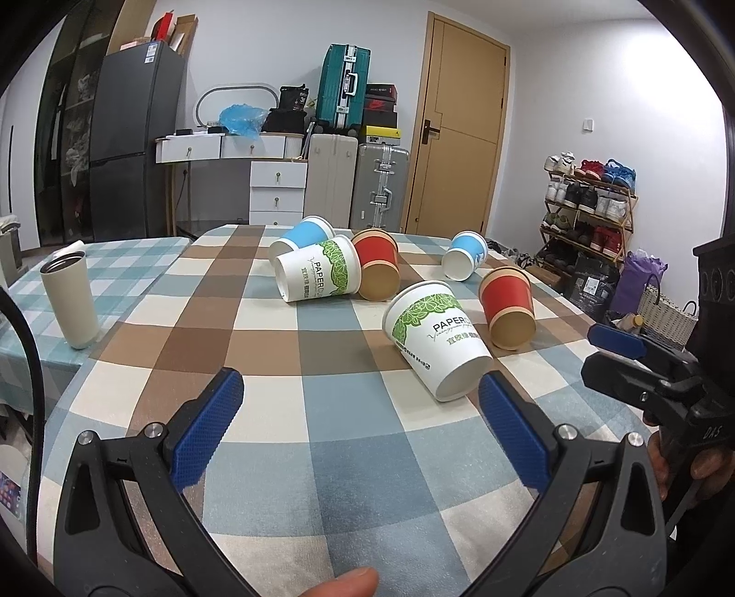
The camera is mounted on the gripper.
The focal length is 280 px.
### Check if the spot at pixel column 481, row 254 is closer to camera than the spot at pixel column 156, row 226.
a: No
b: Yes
b

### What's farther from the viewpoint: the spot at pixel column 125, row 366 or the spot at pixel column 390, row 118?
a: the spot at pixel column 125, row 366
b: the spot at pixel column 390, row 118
b

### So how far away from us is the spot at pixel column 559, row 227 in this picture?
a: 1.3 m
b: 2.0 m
b

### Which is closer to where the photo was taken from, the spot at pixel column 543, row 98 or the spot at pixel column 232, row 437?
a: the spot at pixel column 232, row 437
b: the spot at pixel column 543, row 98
a

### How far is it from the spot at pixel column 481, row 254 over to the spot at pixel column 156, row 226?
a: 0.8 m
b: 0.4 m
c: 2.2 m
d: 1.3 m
c

